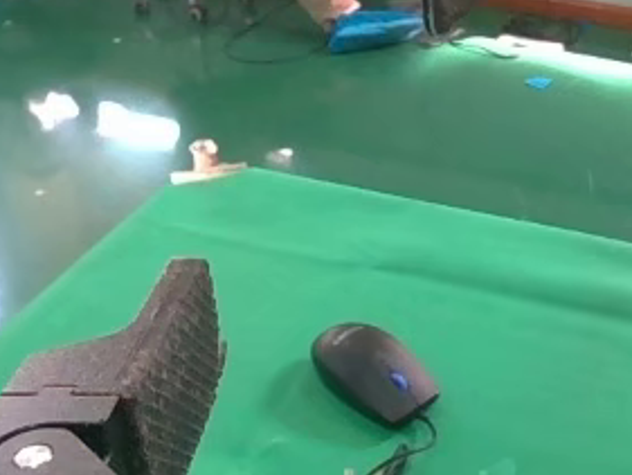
### What's the z-distance of the mouse from the camera (m)? Roughly is fine. Answer in a sentence. If it isn't there, say "n/a".
From where the picture was taken, the mouse is about 0.7 meters away.

